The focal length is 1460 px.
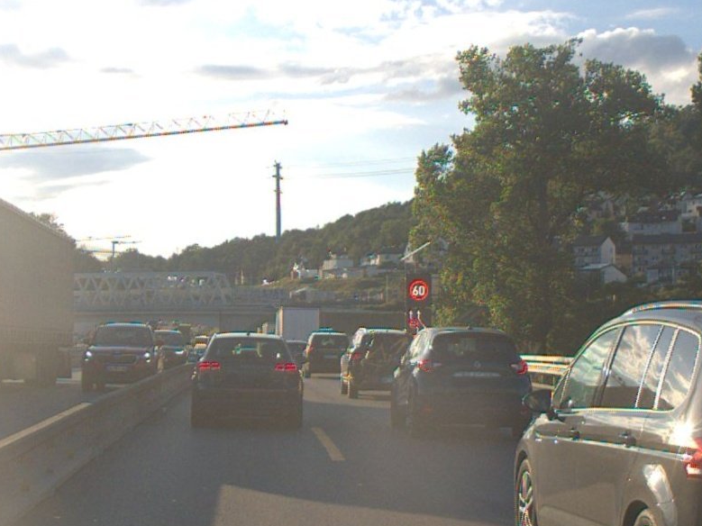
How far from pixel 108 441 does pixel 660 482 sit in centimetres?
1196

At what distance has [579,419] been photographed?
8744 millimetres

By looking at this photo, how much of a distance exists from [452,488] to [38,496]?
4315 mm

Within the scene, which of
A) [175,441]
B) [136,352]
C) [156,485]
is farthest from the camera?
[136,352]

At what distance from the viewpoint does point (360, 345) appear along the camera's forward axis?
3235 cm

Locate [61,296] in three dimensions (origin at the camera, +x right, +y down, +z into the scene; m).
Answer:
(-7.83, 0.87, 38.96)

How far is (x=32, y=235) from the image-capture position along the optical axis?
34.6m

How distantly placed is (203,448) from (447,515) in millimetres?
6689

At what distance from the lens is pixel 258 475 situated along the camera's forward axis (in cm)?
1471

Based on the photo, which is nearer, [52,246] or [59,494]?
[59,494]

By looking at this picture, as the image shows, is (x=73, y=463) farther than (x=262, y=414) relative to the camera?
No

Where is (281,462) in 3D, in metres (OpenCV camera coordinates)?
(-0.78, 2.14, 16.32)

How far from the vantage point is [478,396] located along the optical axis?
20120 mm

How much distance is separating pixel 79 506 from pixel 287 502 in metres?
1.87

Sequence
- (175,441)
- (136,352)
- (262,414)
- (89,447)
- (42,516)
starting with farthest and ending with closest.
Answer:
(136,352) > (262,414) > (175,441) > (89,447) > (42,516)

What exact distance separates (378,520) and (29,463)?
275 centimetres

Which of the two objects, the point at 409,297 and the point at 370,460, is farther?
the point at 409,297

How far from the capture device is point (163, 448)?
59.2 ft

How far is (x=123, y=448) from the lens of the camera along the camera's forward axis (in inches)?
698

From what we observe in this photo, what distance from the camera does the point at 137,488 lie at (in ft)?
43.8

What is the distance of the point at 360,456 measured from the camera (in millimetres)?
17401

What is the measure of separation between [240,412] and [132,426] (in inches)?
63.3

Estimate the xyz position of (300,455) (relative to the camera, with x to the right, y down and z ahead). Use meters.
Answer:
(-0.61, 2.19, 17.34)
